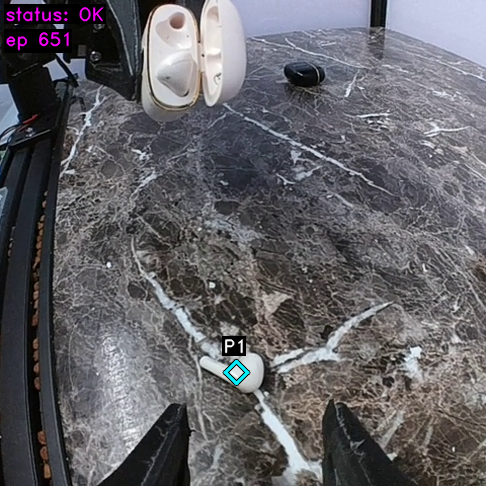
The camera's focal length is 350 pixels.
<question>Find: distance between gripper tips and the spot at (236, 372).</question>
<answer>2.3 inches</answer>
